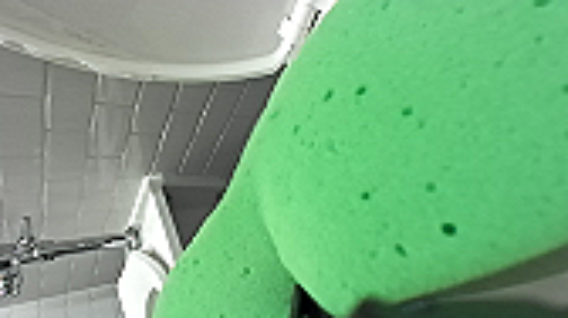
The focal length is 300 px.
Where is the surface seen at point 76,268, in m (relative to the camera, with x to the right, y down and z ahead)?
(-0.697, 0.375, 1.024)

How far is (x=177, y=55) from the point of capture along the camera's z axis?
0.30 meters

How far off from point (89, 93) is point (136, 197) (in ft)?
1.25

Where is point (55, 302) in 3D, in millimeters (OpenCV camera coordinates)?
(-832, 533, 1107)

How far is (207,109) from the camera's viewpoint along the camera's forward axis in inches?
29.26

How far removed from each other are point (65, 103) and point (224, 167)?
46.8cm

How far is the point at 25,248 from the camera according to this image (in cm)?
68.3

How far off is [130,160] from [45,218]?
10.92 inches

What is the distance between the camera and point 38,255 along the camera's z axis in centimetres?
71.0

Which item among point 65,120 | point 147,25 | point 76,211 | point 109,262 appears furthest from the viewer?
point 109,262

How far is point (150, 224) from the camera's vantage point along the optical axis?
2.673 feet

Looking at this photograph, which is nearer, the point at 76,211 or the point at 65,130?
the point at 65,130

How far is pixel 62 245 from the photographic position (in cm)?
76.1

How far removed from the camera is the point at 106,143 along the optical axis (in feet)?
2.26

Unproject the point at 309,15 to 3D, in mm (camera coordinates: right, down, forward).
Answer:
(34, -148, 298)

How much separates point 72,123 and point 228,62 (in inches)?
18.83

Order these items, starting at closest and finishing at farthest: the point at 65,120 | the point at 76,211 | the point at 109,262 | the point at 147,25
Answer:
1. the point at 147,25
2. the point at 65,120
3. the point at 76,211
4. the point at 109,262

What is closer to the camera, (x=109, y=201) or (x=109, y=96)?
(x=109, y=96)

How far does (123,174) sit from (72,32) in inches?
23.05

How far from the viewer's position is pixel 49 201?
0.74 metres

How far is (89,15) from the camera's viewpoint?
263mm

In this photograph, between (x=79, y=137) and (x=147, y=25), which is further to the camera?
(x=79, y=137)

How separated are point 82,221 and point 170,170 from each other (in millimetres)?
291
